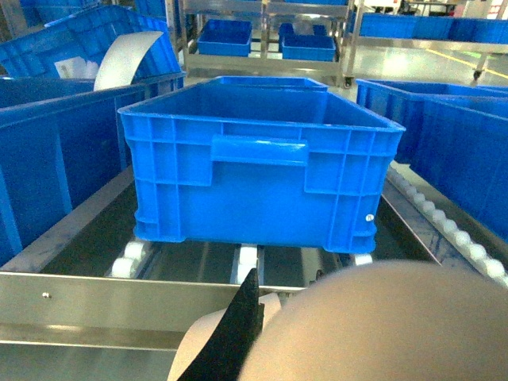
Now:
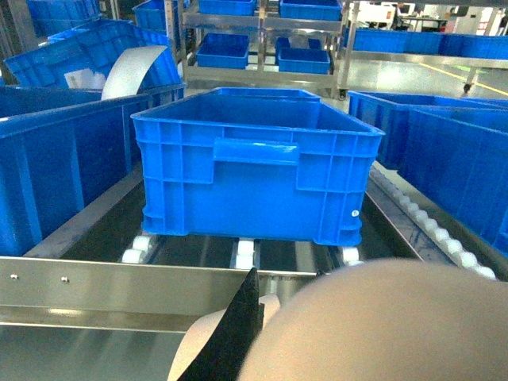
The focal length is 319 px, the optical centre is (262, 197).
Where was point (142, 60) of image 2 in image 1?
[137, 47]
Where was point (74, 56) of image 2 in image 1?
[64, 43]
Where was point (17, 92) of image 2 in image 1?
[5, 83]
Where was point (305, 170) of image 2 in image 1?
[314, 170]
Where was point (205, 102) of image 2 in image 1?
[204, 93]
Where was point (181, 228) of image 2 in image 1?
[177, 234]
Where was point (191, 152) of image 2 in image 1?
[187, 151]
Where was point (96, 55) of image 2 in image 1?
[87, 42]
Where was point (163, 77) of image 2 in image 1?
[161, 65]
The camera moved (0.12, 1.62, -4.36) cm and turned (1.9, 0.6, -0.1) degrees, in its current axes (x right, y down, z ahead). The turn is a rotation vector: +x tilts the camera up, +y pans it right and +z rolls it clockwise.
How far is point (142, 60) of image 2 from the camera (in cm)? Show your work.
Match in image 1: (137, 47)
Lens distortion: small
With the camera's turn undone = (137, 47) rotated by (-1.9, -0.6, 0.1) degrees = (135, 59)
Disparity in x = 135 - 142 = -7 px, too small to triangulate
Depth by eye ≈ 71.1 cm
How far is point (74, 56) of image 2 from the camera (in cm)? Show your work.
Match in image 1: (64, 43)
Lens distortion: small
With the camera's turn undone = (64, 43) rotated by (-1.9, -0.6, 0.1) degrees = (63, 55)
Disparity in x = 63 - 74 = -11 px
Pixels from centre = 63 - 262 = -199 px
Depth = (focal length × move right - pixels from centre × move ahead) / disparity = (319 × 0.12 - (-199) × (-4.36)) / (-11) = (38.28 - 867.64) / (-11) = -829.36 / (-11) = 75.4 cm
